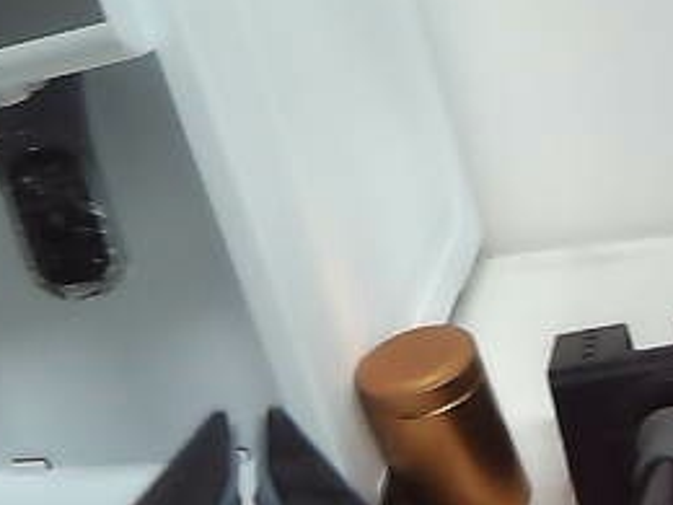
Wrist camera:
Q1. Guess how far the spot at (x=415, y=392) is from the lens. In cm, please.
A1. Approx. 42.7 cm

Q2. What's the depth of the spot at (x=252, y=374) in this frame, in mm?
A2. Approx. 477 mm

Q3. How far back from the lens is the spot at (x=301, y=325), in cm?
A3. Approx. 42.0 cm

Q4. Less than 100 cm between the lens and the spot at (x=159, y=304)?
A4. Yes

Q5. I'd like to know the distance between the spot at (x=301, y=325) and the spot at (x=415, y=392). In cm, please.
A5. Approx. 4.7 cm

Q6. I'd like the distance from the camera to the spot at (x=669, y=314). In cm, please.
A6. Approx. 54.4 cm

